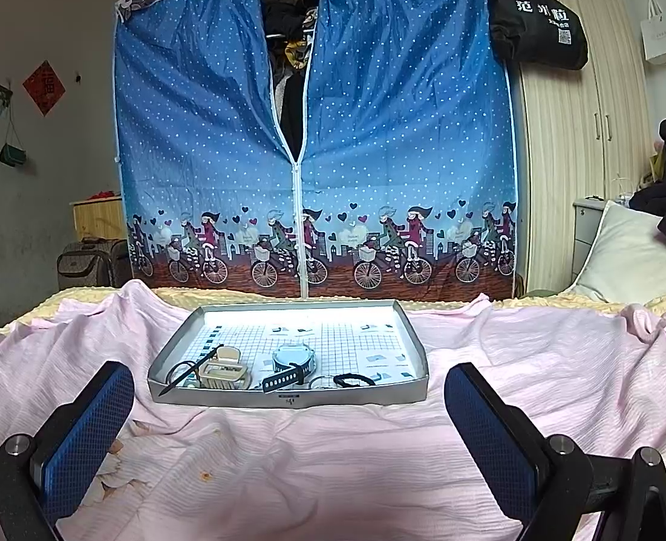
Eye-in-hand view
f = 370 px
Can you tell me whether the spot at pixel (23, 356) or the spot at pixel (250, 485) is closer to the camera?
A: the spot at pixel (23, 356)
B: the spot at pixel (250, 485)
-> B
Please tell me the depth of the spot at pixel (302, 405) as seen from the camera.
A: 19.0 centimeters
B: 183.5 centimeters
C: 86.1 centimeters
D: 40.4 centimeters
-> D
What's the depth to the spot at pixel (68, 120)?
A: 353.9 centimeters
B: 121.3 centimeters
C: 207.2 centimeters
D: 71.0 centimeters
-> C
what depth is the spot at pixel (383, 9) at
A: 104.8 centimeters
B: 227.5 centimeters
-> A
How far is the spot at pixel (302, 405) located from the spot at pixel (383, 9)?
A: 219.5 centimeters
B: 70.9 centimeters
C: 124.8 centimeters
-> C
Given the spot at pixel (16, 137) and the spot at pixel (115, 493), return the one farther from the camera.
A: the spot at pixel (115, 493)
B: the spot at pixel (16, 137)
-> B
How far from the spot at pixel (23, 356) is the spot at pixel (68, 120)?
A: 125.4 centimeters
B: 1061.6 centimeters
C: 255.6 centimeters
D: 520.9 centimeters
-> C
